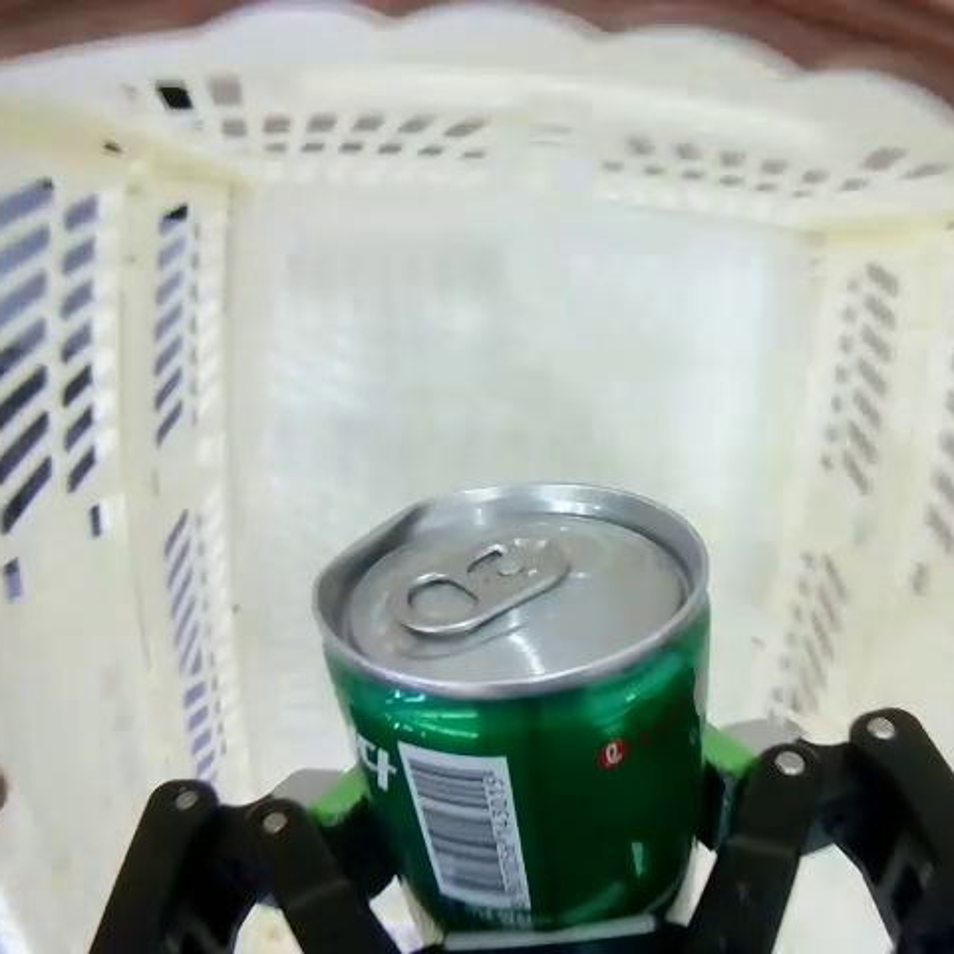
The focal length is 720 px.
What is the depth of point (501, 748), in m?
0.089
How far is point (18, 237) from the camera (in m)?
0.124
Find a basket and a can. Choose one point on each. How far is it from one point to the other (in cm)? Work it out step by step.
Basket: at (239, 283), depth ≈ 26.7 cm
Can: at (517, 631), depth ≈ 9.8 cm
Offset in the image plane ≈ 14.7 cm
Depth offset = 26.7 - 9.8 = 16.9 cm
Straight-line distance = sqrt(offset in the image plane^2 + depth offset^2) = sqrt(14.7^2 + 16.9^2) = 22.4 cm
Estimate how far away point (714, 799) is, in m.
0.110
